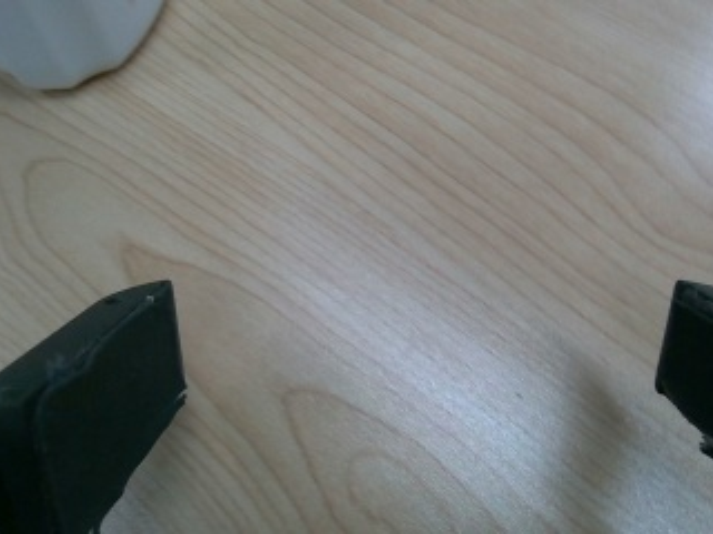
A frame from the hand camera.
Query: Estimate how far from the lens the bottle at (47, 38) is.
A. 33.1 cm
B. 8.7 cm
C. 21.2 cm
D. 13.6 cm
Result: D
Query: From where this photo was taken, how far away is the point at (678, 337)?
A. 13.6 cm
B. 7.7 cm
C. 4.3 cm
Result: B
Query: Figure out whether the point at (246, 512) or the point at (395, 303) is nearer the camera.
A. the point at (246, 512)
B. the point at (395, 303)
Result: A
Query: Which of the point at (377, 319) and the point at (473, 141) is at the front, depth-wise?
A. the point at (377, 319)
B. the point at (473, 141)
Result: A
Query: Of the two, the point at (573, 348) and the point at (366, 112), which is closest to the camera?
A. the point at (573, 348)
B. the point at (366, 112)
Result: A
